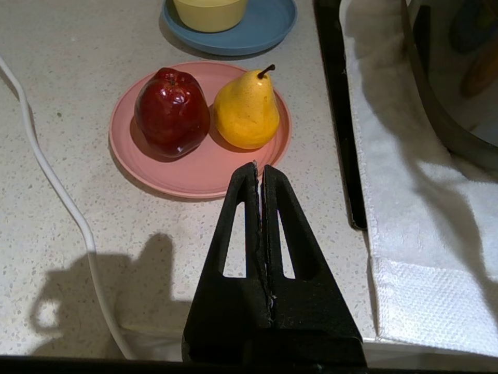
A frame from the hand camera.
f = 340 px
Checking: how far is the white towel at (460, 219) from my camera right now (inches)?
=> Roughly 12.4 inches from the viewpoint.
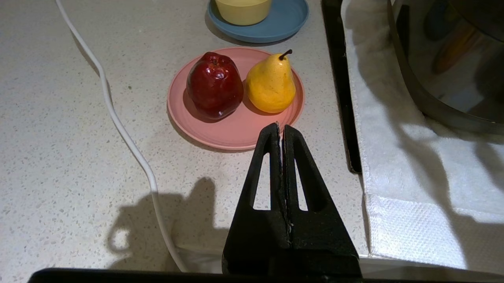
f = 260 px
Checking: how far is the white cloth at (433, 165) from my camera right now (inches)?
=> Roughly 12.5 inches from the viewpoint.
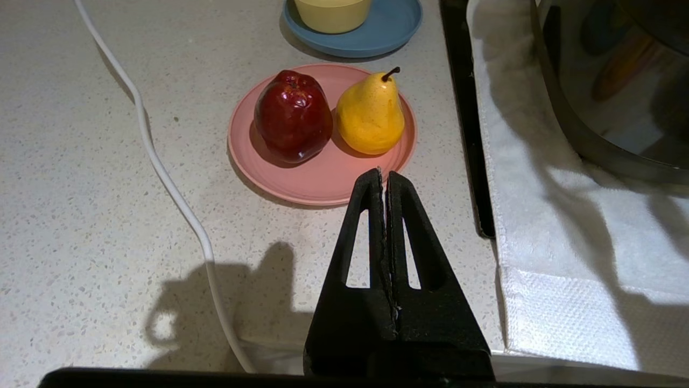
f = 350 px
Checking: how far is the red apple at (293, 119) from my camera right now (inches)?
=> Roughly 11.4 inches from the viewpoint.
